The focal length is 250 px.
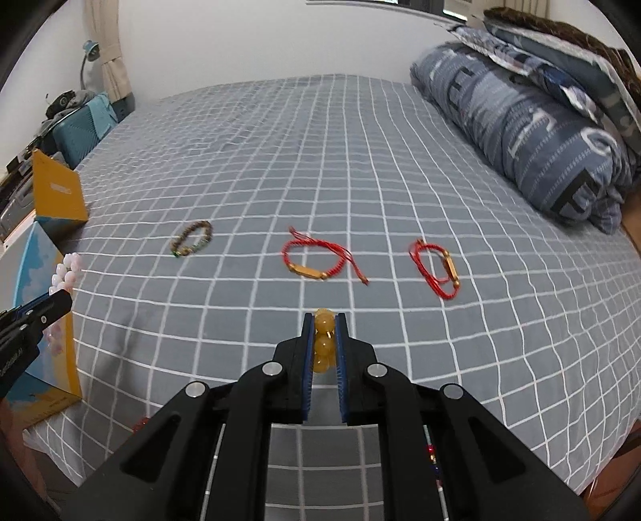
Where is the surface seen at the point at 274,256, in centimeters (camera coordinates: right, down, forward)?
(-6.1, -0.5, 28.1)

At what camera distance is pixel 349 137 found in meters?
0.55

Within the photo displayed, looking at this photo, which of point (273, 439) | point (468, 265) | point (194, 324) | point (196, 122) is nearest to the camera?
point (273, 439)

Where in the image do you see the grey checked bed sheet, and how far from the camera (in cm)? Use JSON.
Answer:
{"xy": [321, 160], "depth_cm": 46.0}

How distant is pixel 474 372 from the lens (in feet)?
0.63

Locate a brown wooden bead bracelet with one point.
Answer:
[191, 239]

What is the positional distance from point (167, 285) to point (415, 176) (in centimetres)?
43.9

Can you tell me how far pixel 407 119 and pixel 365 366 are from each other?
78.7 centimetres

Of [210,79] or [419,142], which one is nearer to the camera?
[419,142]

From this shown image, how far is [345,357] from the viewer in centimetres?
8.8

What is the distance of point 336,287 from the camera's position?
25.4cm

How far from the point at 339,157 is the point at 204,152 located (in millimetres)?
330

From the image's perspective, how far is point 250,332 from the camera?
0.22 metres

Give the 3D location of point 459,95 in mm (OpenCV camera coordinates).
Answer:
(386, -481, 522)

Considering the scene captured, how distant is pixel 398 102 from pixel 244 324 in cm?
86.4

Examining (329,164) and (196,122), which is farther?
(196,122)

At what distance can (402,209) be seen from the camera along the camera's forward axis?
1.147 feet

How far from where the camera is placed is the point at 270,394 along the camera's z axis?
0.07 metres

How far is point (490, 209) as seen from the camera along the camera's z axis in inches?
14.17

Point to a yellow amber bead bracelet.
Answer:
[323, 341]
